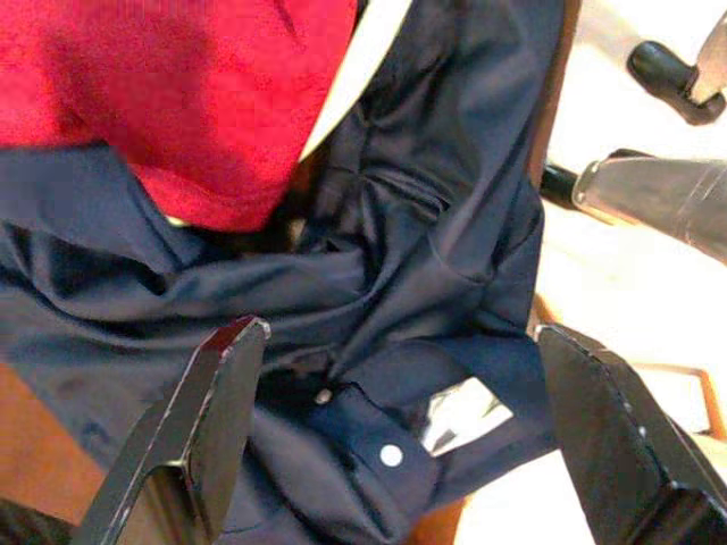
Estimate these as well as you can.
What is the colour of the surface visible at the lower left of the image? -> The surface visible at the lower left is orange-brown.
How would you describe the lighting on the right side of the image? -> The right side of the image is very bright and appears overexposed.
Which is closer to where the photo was taken from, point (136, 480) or the spot seen at (433, 249)? -> It looks like point (136, 480) is nearer.
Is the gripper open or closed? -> The gripper is open.
From this vantage point, how far off is point (705, 467)? Roughly is fine. -> 7 cm from the camera.
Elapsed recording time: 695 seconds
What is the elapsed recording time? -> The elapsed recording time is 695 seconds.
